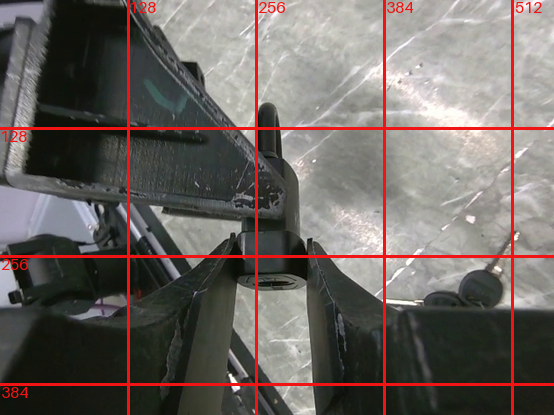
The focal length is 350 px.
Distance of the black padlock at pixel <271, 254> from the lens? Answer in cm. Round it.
13 centimetres
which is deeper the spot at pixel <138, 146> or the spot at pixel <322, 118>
The spot at pixel <322, 118>
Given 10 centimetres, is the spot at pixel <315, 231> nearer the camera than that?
No
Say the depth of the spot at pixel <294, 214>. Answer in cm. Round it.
14 centimetres
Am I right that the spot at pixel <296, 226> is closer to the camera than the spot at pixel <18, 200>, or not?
Yes
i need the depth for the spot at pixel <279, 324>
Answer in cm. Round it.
35 centimetres
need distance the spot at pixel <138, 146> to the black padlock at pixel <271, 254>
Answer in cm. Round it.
6 centimetres
